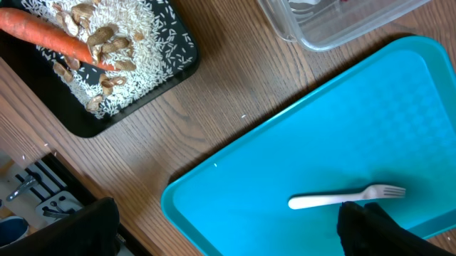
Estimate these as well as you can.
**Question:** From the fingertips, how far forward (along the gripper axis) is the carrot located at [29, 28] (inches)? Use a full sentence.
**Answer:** Counting only the direction the gripper points, the carrot located at [29, 28] is ahead of the jaw tips by 7.8 inches.

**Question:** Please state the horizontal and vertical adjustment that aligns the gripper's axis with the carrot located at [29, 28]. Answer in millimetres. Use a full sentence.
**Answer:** The sideways and vertical offset from the gripper's axis to the carrot located at [29, 28] is 215 millimetres left and 61 millimetres up.

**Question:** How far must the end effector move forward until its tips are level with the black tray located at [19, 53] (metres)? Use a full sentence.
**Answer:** The forward distance from the fingertips along the tool axis to the black tray located at [19, 53] is 0.213 metres.

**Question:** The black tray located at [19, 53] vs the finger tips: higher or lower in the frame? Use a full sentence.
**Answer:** The black tray located at [19, 53] is higher in the frame.

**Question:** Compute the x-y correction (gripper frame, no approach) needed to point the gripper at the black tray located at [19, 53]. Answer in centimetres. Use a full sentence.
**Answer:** To line the gripper up with the black tray located at [19, 53] in its own frame, it should move 24.9 centimetres left and 3.3 centimetres up.

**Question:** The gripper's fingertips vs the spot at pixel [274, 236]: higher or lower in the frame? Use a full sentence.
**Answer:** In the frame, the gripper's fingertips appear higher than the spot at pixel [274, 236].

